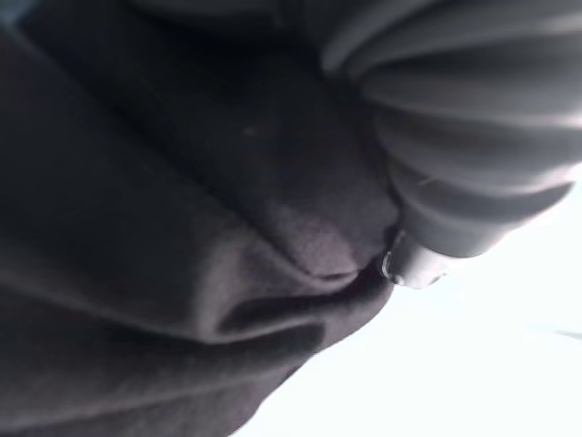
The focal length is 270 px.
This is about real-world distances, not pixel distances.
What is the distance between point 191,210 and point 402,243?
59mm

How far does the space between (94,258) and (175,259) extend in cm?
1.6

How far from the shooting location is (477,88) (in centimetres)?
4.7

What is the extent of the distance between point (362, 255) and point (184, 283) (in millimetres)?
49

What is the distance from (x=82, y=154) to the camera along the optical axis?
0.06m

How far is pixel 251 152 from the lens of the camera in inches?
2.62

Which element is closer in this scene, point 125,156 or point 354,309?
point 125,156

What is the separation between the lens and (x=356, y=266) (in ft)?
0.27

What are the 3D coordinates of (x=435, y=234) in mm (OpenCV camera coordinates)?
(36, 2, 74)

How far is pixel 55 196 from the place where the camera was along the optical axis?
56mm

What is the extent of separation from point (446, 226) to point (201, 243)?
0.06 m

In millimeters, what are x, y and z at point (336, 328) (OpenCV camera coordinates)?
(12, 32, 87)

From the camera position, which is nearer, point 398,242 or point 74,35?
point 74,35

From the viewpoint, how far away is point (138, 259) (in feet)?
0.21

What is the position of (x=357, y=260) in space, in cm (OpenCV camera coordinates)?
(1.8, 1.0, 8.2)

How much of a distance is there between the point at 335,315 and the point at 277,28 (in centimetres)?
7.8

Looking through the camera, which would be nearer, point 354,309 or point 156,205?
point 156,205

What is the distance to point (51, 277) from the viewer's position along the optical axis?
0.180 ft

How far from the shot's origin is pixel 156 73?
0.06 meters

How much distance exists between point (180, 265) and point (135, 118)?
0.04 metres

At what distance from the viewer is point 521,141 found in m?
0.05
